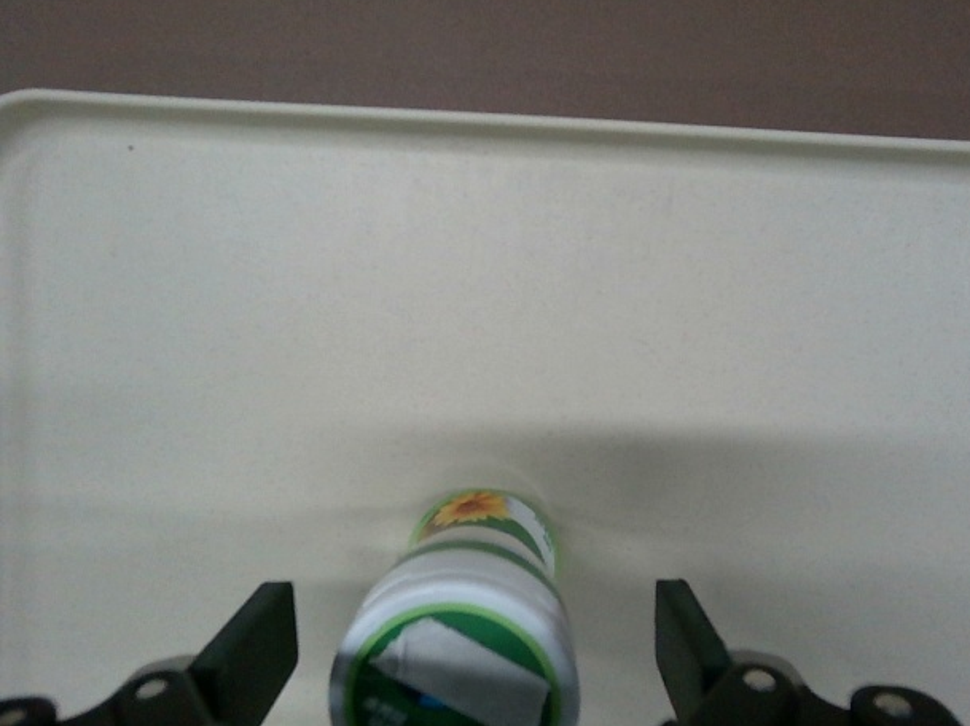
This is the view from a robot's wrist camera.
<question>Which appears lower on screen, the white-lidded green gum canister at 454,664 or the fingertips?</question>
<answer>the white-lidded green gum canister at 454,664</answer>
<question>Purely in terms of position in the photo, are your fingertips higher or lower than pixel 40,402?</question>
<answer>lower</answer>
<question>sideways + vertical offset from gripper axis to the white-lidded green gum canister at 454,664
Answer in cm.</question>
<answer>left: 0.3cm, then down: 0.4cm</answer>
